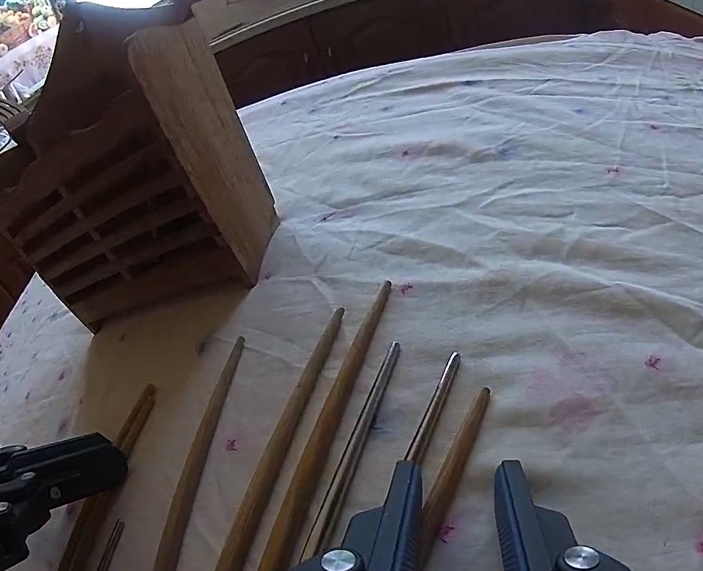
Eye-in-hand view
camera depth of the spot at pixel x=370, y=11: 104.0 cm
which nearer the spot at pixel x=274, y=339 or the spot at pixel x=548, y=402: the spot at pixel x=548, y=402
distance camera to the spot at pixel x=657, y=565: 7.8 cm
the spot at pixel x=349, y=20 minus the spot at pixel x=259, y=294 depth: 84.9 cm
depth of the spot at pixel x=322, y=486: 13.4 cm
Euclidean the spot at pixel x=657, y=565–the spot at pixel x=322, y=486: 10.3 cm
